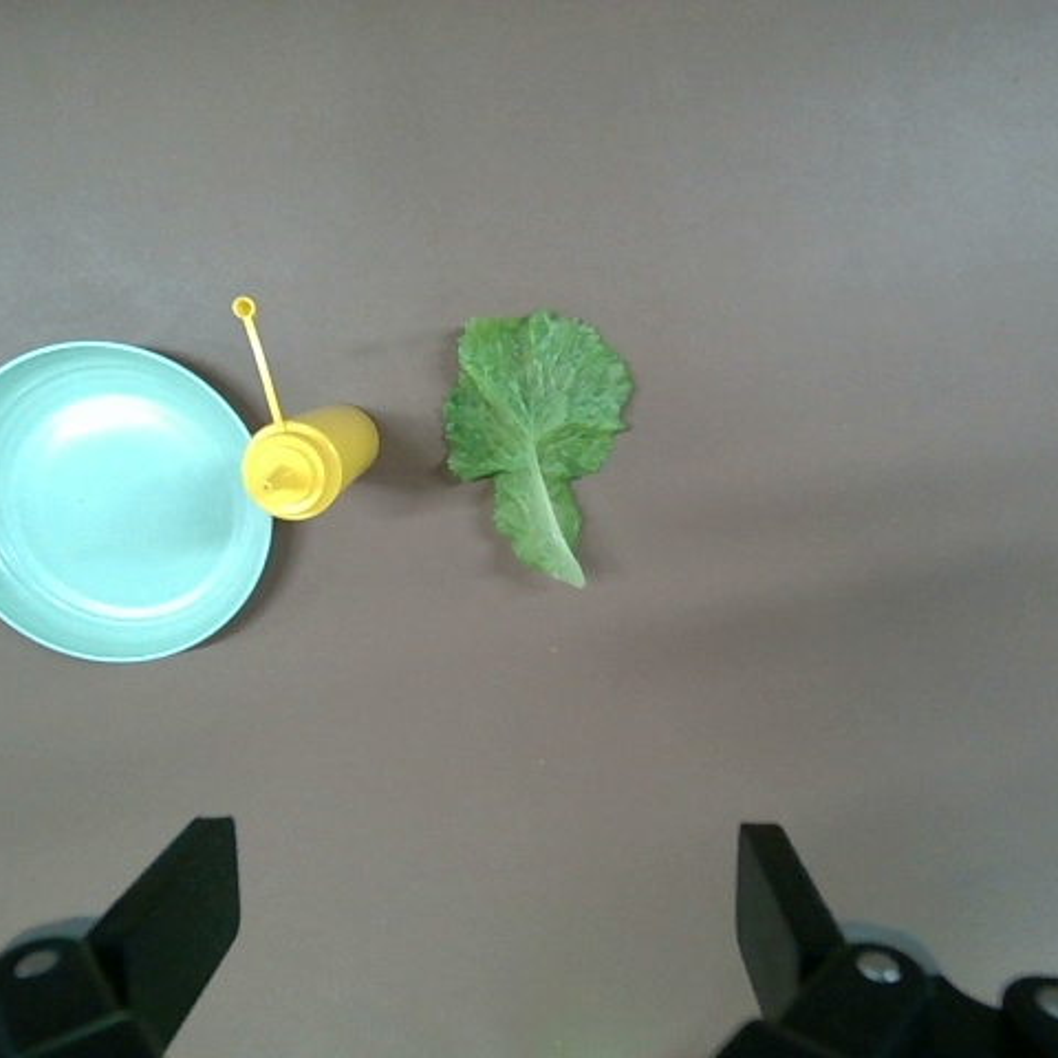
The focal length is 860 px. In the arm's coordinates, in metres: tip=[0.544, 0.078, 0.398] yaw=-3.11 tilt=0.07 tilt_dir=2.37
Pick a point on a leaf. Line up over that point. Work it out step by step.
Leaf: pixel (534, 406)
Spot straight below the gripper: (500, 529)
Error right in the picture ≈ 0.022 m
Error up in the picture ≈ 0.076 m
Picture right, in the arm's axes = (cos(yaw), sin(yaw)) = (cos(-3.11), sin(-3.11)) = (-1.000, -0.032)
Picture up, in the arm's axes = (-sin(yaw), cos(yaw)) = (0.032, -1.000)
Move = error right × picture right + error up × picture up = 0.022 × (-1.000, -0.032) + 0.076 × (0.032, -1.000) = (-0.020, -0.077) m
Goal = tip + move = (0.544, 0.078) + (-0.020, -0.077) = (0.524, 0.001) m
Length of the move = √((-0.020)² + (-0.077)²) = 0.080 m
Lined up to begin with (within 0.02 m)? 0.080 ≥ 0.02, so no
